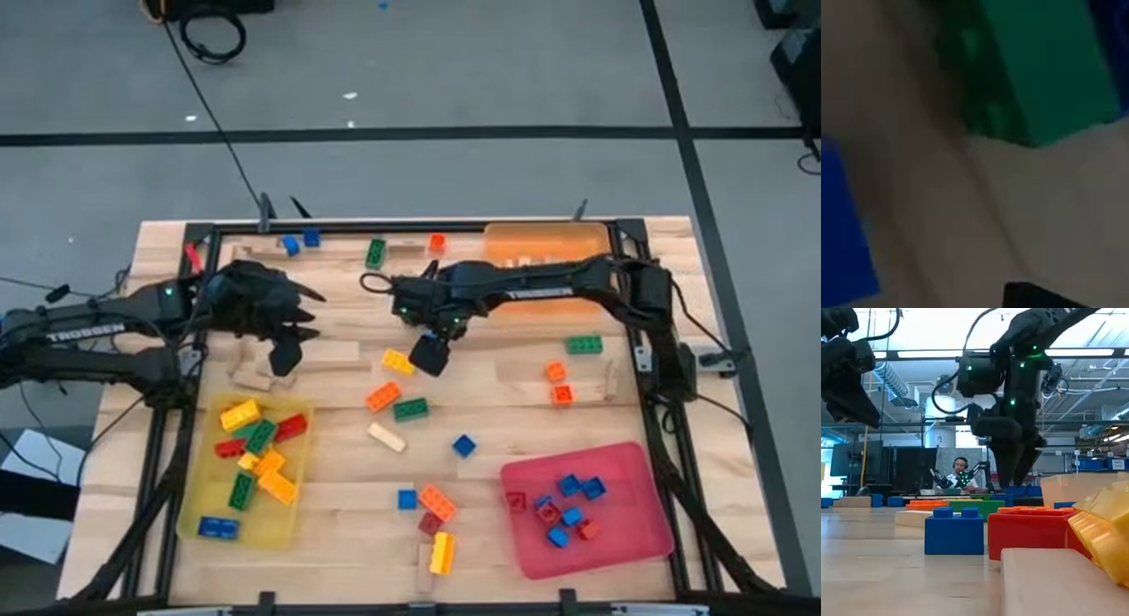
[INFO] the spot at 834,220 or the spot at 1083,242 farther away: the spot at 1083,242
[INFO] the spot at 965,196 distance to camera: 0.157 meters
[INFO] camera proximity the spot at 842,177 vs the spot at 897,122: the spot at 842,177
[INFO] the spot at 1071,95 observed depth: 0.128 meters
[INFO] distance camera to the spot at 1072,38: 0.127 meters
